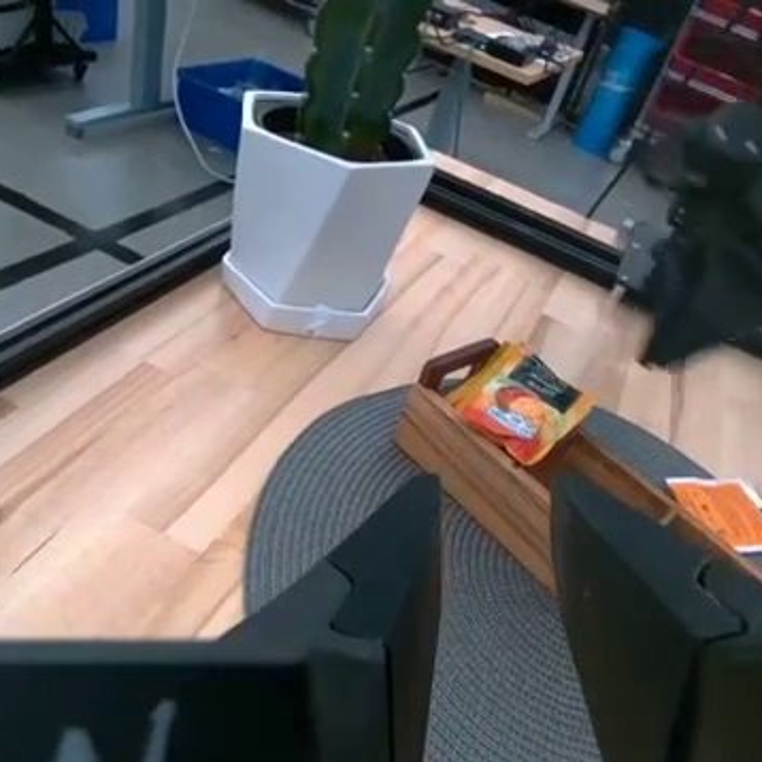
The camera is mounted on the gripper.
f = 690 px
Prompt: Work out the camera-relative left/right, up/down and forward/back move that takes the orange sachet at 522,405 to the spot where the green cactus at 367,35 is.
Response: Left: 3.7 in, up: 8.7 in, back: 0.3 in

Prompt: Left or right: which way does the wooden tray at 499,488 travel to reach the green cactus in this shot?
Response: Left

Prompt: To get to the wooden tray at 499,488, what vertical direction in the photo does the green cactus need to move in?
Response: Down

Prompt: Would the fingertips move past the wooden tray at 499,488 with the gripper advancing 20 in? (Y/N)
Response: Y

